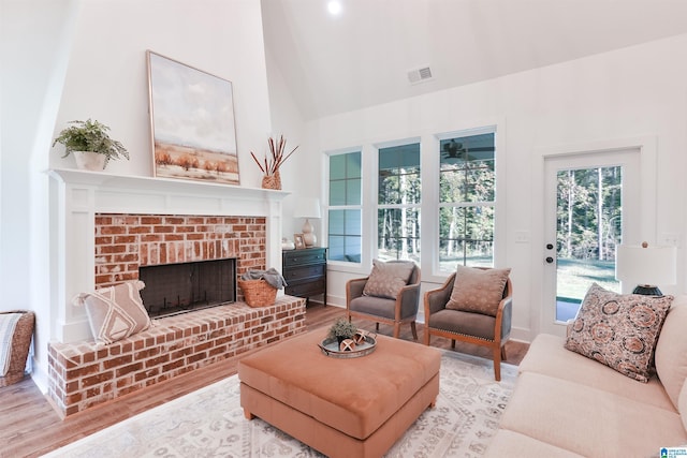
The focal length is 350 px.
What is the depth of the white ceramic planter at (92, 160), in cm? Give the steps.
Opposite edges: (73, 156), (107, 160)
True size ≈ 25.6 cm
Size in pixels = √((107 − 73)² + (160 − 156)²) = 34 px
Depth = focal length × true size / size in pixels = 350 × 25.6 / 34 = 263.5 cm
